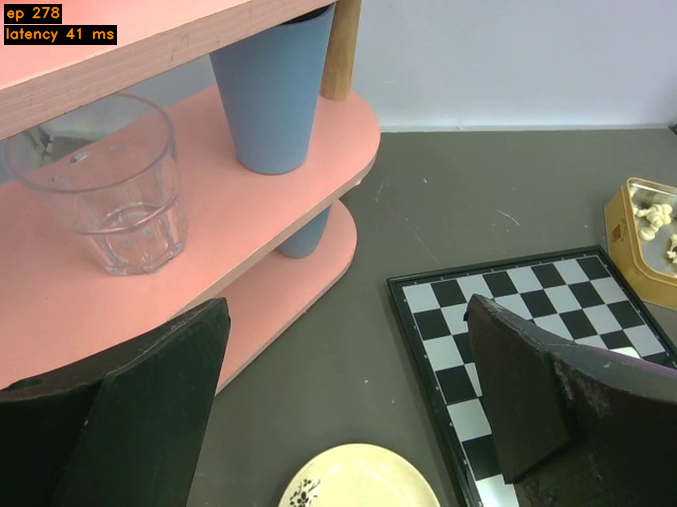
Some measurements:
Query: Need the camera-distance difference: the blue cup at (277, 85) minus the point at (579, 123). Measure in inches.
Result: -20.8
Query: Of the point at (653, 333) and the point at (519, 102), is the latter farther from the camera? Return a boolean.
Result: true
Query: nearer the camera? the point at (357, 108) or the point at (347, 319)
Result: point at (357, 108)
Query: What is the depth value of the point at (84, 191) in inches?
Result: 7.8
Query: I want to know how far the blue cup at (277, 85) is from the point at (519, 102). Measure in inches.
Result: 24.0
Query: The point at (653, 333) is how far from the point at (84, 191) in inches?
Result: 23.3
